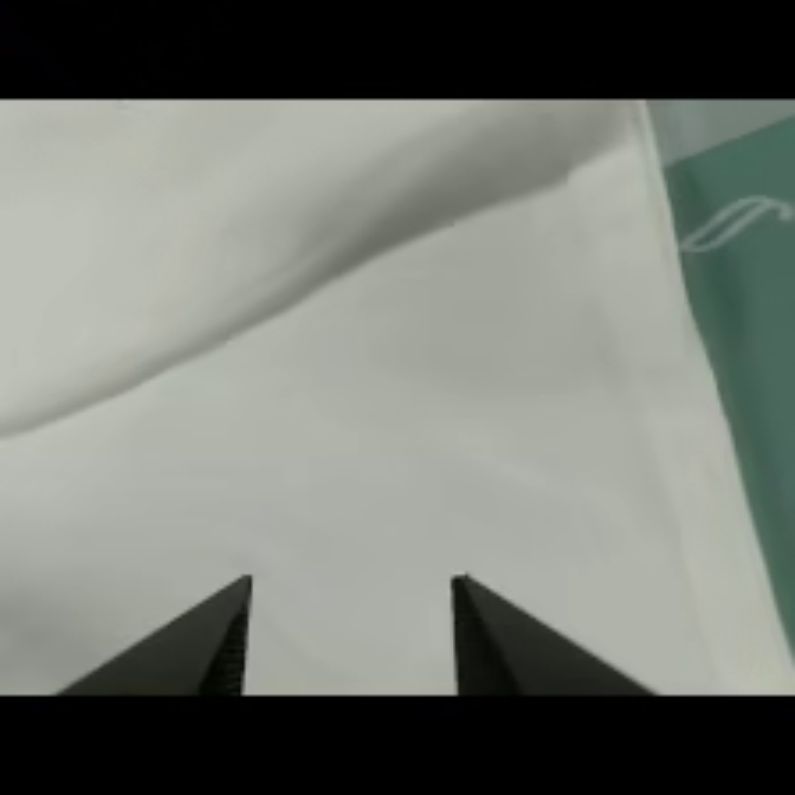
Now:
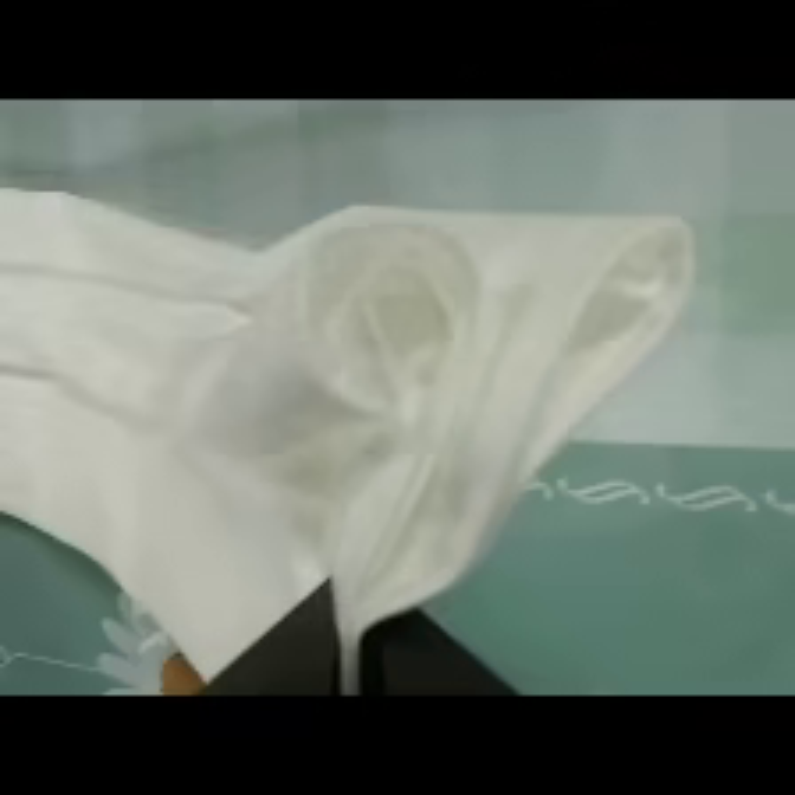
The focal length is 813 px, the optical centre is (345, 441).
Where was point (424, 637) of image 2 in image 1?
on the gripper
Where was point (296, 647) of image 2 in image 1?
on the gripper
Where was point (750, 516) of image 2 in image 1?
out of view
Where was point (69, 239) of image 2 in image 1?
out of view
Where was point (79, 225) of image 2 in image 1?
out of view
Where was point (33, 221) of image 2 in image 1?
out of view
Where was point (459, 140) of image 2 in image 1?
out of view
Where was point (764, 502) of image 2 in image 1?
out of view
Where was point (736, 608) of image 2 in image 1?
out of view
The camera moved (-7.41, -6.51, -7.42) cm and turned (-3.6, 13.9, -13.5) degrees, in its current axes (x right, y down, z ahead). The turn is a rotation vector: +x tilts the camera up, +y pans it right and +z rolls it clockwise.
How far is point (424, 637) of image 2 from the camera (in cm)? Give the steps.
In image 1: it moves with the camera, so can't triangulate
Estimated depth: about 15.5 cm
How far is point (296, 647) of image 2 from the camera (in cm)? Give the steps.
In image 1: it moves with the camera, so can't triangulate
Estimated depth: about 14.9 cm
